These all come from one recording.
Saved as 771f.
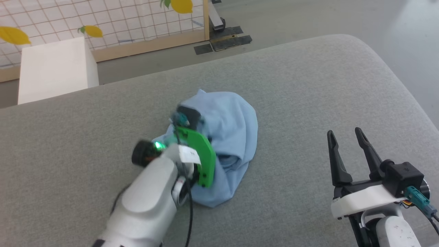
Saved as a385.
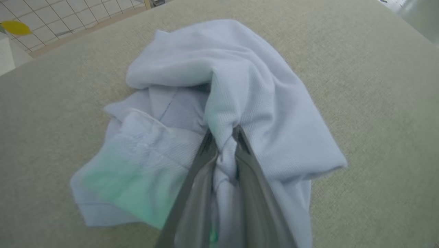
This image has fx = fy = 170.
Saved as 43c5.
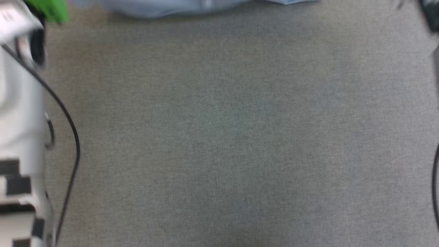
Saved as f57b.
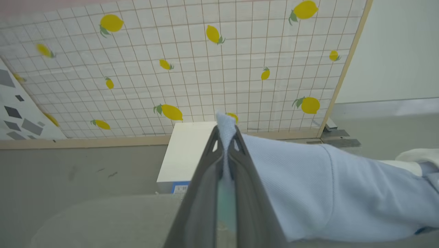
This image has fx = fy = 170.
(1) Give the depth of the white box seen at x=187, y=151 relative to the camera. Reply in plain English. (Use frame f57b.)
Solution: Its depth is about 63.5 cm.
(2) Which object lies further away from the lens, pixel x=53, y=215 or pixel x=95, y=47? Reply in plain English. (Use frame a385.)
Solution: Pixel x=95, y=47 is the farther one.
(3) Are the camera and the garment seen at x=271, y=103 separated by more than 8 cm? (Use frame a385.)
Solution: Yes
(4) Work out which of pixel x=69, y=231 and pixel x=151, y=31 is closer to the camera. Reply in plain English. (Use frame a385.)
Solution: It's pixel x=69, y=231.
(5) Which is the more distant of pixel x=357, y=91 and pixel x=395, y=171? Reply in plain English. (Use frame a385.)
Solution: It's pixel x=357, y=91.
